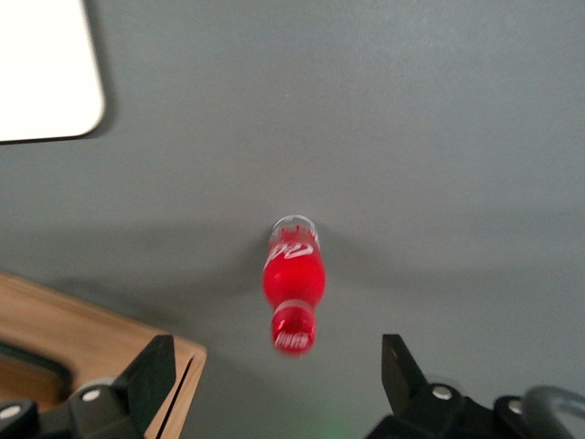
The gripper tips — how far from the bottle located at (292, 275)? Roughly is fine. Reply in plain English.
Answer:
Around 12 centimeters, I'd say.
